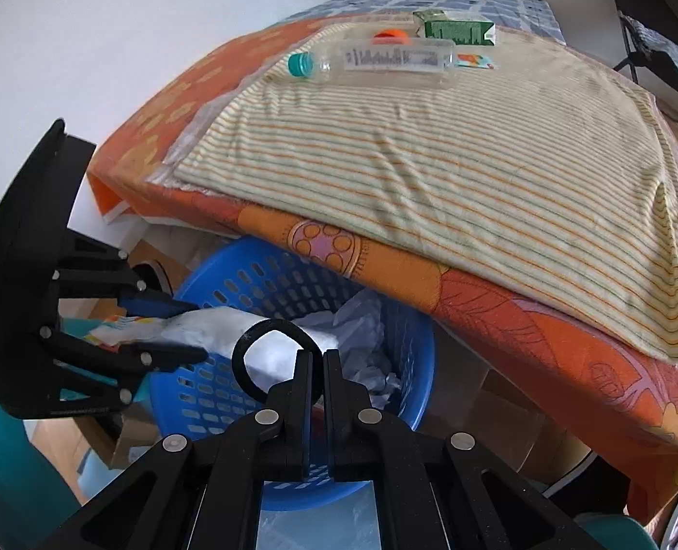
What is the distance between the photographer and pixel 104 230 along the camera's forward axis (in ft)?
2.178

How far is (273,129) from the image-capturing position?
26.5cm

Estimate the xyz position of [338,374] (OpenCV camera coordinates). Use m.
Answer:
(0.000, 0.035, 0.101)

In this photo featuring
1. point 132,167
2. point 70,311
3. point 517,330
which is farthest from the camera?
point 70,311

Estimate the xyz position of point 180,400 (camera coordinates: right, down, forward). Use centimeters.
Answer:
(-15.1, 12.2, 23.9)

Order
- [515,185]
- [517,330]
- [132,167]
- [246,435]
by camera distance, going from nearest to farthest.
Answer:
[246,435] → [517,330] → [515,185] → [132,167]

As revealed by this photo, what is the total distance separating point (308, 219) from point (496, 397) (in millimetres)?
377

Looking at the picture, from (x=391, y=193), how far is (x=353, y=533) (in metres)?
0.439

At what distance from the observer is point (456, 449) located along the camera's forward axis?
63mm

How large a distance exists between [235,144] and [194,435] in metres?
0.287

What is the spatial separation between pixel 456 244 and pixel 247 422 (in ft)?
0.476

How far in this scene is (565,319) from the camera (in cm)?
13.4

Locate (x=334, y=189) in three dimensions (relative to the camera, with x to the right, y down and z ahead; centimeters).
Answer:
(-0.3, -6.1, 20.8)

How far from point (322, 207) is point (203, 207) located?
4.72 inches

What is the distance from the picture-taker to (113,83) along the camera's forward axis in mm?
511

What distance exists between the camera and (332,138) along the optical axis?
0.773 ft

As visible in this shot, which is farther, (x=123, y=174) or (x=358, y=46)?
(x=123, y=174)

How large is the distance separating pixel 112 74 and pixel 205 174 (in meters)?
0.703

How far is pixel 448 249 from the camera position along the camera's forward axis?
16.5 centimetres

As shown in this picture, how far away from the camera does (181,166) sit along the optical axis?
275mm

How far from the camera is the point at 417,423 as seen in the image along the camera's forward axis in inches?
6.71

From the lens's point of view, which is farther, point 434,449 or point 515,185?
point 515,185

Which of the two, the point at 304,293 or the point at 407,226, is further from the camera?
the point at 304,293
